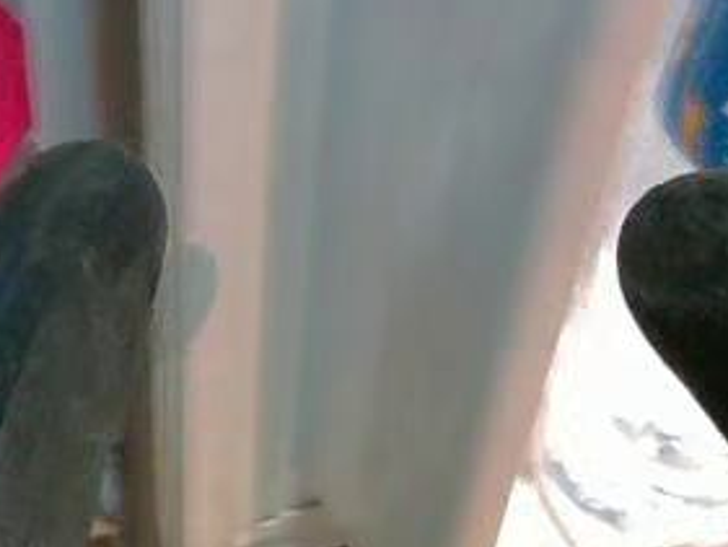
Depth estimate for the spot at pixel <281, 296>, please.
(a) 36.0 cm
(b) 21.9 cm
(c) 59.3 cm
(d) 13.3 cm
b
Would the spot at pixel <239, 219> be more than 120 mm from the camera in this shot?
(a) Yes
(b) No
a
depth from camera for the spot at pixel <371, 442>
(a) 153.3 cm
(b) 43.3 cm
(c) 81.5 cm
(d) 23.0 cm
d
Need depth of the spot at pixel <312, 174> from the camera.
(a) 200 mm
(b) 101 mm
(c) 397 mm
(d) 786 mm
a
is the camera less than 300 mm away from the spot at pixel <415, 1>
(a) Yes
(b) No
a
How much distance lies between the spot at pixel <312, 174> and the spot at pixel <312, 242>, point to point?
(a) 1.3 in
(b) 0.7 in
b
